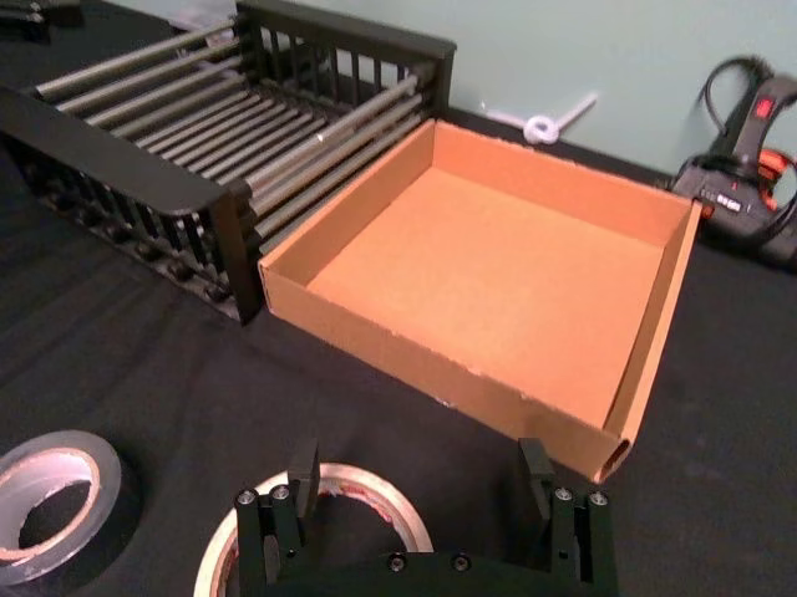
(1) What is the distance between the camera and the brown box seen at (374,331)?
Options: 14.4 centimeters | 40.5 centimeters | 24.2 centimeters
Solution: 24.2 centimeters
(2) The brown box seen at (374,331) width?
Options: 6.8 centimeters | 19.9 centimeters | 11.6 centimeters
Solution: 19.9 centimeters
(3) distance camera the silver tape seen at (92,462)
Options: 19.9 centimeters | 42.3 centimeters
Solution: 19.9 centimeters
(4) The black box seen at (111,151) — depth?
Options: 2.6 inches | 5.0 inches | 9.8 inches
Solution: 9.8 inches
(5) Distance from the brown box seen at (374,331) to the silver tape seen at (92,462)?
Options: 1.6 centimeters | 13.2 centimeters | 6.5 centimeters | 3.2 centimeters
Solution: 13.2 centimeters
